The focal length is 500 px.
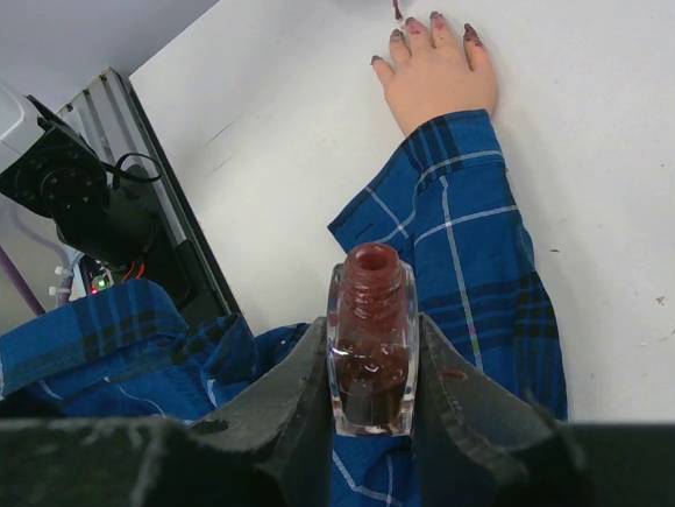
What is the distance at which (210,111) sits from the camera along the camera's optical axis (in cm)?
54.7

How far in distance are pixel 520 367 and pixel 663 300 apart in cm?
10.2

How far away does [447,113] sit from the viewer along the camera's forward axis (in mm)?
344

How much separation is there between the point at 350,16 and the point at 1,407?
44.3 centimetres

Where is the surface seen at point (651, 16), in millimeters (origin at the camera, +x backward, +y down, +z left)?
(-361, -179, -237)

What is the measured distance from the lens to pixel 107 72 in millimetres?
676

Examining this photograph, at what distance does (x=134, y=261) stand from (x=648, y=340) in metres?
0.419

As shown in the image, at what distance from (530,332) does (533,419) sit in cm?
20.8

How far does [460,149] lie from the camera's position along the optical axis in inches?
12.66

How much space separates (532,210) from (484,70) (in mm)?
120

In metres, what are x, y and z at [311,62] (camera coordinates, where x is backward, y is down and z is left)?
(-0.509, -0.190, 0.025)

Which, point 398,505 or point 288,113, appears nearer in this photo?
point 398,505

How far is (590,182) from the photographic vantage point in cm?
32.8

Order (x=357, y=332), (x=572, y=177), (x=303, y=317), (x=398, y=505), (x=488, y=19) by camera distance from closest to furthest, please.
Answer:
(x=357, y=332) → (x=398, y=505) → (x=572, y=177) → (x=303, y=317) → (x=488, y=19)

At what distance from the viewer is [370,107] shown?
0.447 m

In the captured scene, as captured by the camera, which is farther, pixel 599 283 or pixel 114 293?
pixel 599 283

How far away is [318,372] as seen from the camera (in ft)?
0.325

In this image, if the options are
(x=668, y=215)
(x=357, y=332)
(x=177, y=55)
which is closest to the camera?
(x=357, y=332)

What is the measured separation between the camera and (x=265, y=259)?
42.6cm

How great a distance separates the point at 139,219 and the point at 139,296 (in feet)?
0.763

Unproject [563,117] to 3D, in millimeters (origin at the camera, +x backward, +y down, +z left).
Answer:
(-358, -100, -167)

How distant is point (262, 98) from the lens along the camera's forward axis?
1.701ft

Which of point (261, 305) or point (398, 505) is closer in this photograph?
point (398, 505)
